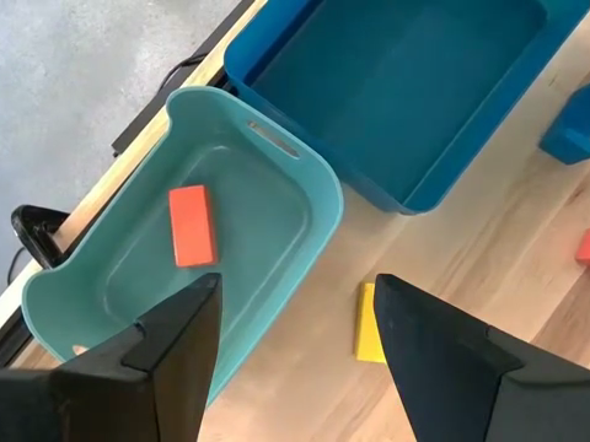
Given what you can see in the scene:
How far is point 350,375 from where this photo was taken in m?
0.317

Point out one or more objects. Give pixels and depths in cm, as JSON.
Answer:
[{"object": "teal bin", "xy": [241, 210], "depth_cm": 33.0}]

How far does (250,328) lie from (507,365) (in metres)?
0.257

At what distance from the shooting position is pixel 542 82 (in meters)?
0.353

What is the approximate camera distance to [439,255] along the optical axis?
1.079ft

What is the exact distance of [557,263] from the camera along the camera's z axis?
33.0 centimetres

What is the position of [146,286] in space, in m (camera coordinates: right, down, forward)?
(-0.122, 0.054, 0.320)

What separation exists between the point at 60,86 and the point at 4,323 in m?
1.162

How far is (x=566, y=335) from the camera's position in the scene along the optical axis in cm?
32.4

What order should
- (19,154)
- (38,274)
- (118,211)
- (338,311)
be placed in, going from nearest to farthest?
(38,274), (118,211), (338,311), (19,154)

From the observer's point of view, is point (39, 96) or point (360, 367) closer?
point (360, 367)

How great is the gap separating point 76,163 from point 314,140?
1.143m

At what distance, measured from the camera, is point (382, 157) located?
0.340 m

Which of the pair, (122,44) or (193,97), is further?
(122,44)

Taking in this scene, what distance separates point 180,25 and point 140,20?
130 mm

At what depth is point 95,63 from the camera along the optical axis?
4.012 ft

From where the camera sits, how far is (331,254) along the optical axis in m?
0.330

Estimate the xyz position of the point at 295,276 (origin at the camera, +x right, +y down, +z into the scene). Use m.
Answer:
(0.000, 0.038, 0.271)
